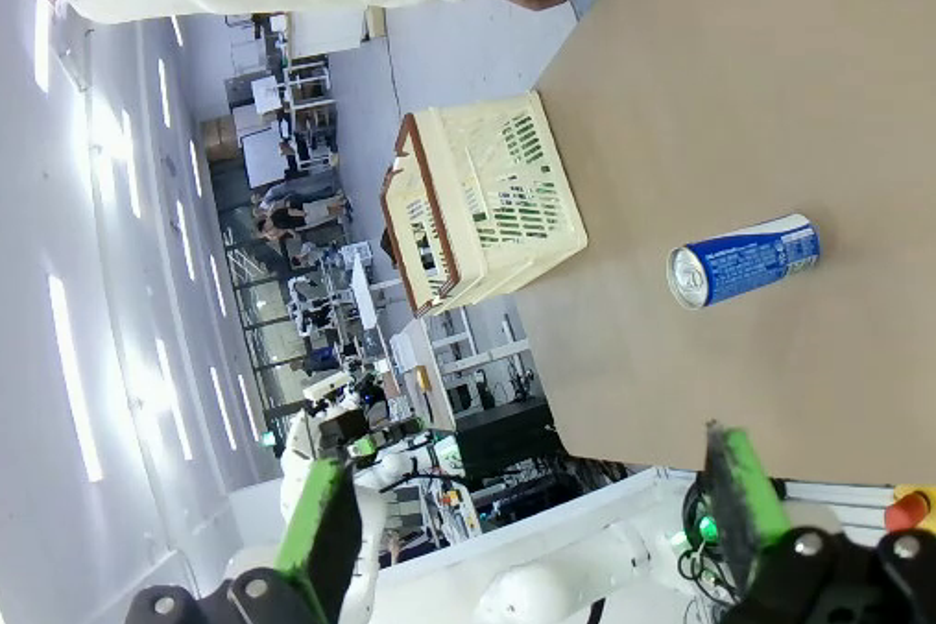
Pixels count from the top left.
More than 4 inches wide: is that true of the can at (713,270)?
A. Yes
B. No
B. No
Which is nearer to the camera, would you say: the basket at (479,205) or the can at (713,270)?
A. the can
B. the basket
A. the can
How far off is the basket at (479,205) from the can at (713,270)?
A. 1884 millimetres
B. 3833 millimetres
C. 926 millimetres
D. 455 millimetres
D. 455 millimetres
